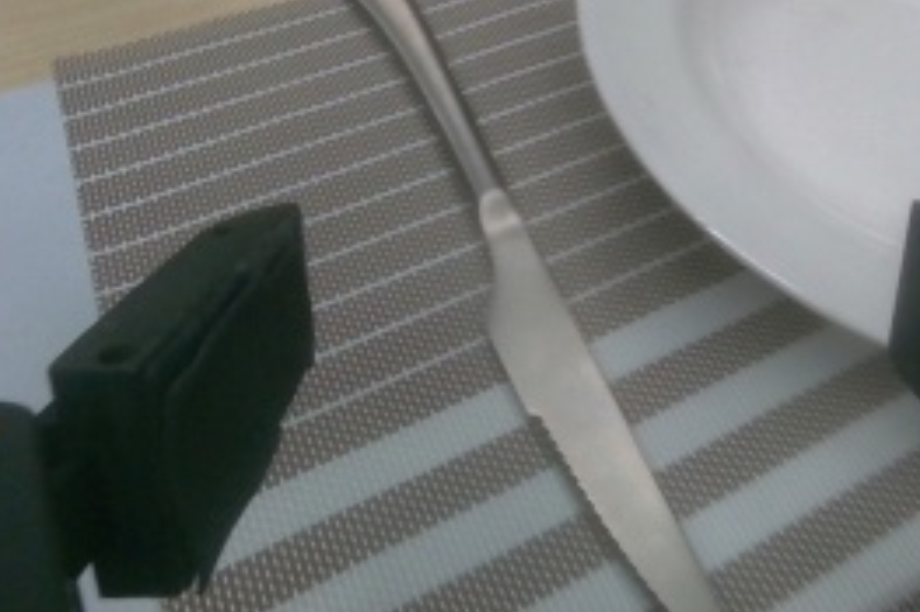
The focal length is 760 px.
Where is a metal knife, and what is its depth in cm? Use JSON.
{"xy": [536, 337], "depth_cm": 18.5}
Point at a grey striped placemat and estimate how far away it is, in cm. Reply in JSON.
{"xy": [418, 515], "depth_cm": 16.2}
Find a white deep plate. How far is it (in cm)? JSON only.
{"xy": [900, 15], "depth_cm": 25.0}
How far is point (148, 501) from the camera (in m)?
0.065
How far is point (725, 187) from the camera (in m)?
0.178
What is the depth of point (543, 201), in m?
0.210
